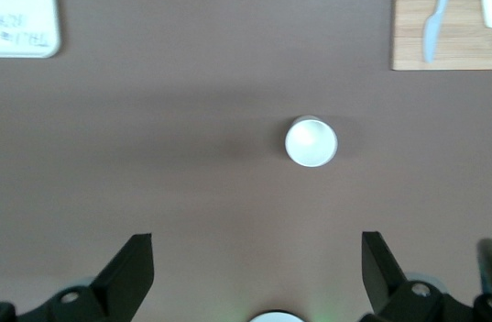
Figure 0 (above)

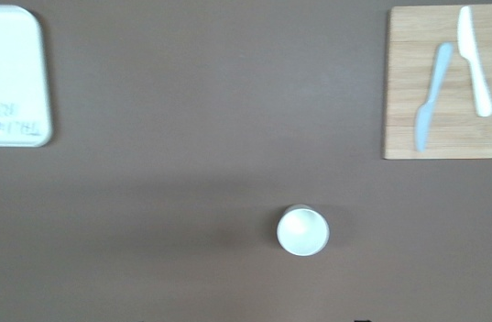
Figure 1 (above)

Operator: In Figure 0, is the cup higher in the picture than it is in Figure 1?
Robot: Yes
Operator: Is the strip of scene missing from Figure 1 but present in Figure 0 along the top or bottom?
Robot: Bottom
